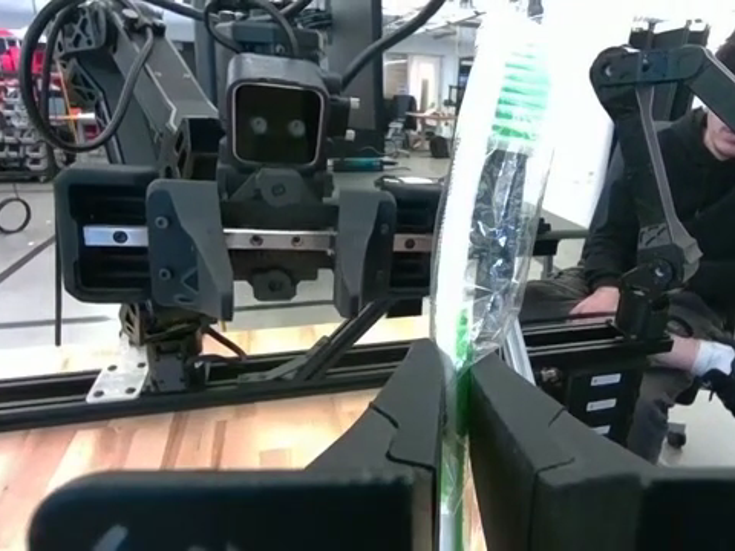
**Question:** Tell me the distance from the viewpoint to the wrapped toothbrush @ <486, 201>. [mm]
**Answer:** 90 mm from the camera.

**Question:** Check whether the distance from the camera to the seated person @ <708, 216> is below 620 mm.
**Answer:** No

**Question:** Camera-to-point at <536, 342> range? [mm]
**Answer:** Its depth is about 658 mm.

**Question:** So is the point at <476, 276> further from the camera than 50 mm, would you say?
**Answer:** Yes

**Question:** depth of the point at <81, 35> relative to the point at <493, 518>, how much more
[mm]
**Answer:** 366 mm behind.

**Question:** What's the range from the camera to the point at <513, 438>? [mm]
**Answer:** The camera is 66 mm from the point at <513, 438>.

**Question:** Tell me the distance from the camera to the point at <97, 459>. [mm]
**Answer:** 473 mm or so.

